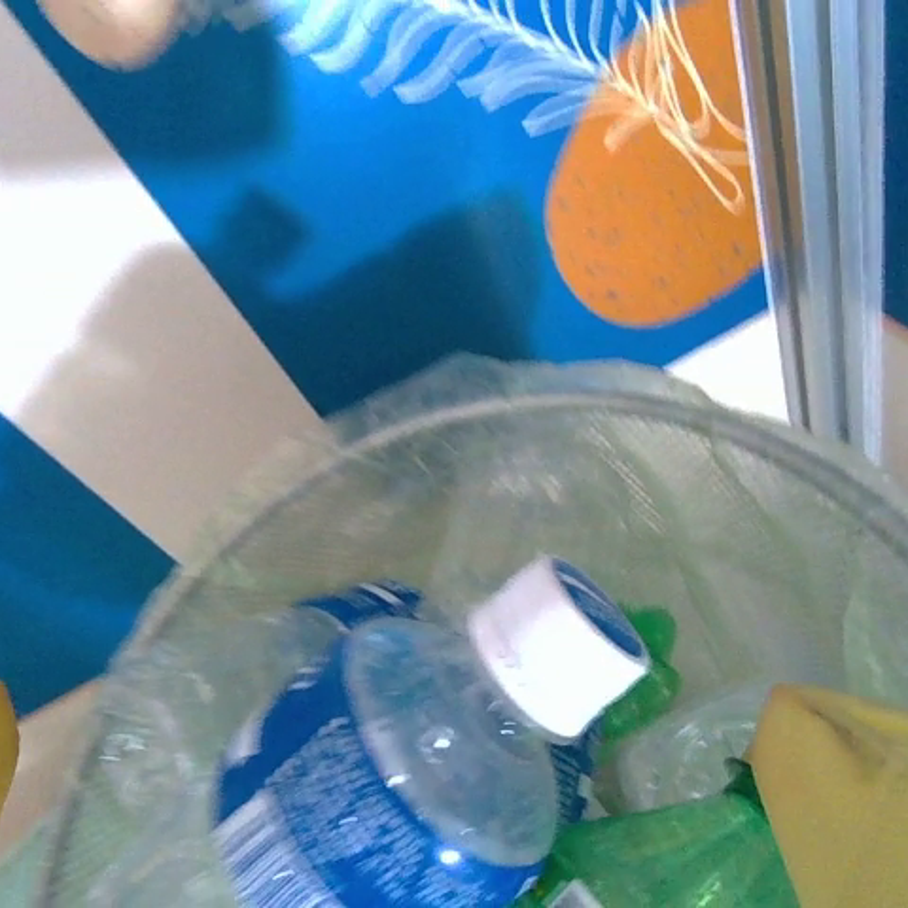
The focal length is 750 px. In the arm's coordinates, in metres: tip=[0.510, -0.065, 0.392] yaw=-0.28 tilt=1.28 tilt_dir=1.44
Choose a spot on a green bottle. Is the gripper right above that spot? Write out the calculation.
Green bottle: pixel (704, 852)
Spot straight below the gripper: (584, 903)
Offset right in the picture ≈ 0.027 m
Offset up in the picture ≈ 0.007 m
Picture right, in the arm's axes = (cos(yaw), sin(yaw)) = (cos(-0.28), sin(-0.28)) = (0.961, -0.276)
Picture up, in the arm's axes = (-sin(yaw), cos(yaw)) = (0.276, 0.961)
Move = offset right · picture right + offset up · picture up = 0.027 · (0.961, -0.276) + 0.007 · (0.276, 0.961) = (0.028, -0.001) m
New position = tip + move = (0.510, -0.065) + (0.028, -0.001) = (0.538, -0.066) m
Distance to move = √(0.028² + (-0.001)²) = 0.028 m
Lined up (within 0.02 m)? 0.028 ≥ 0.02, so no
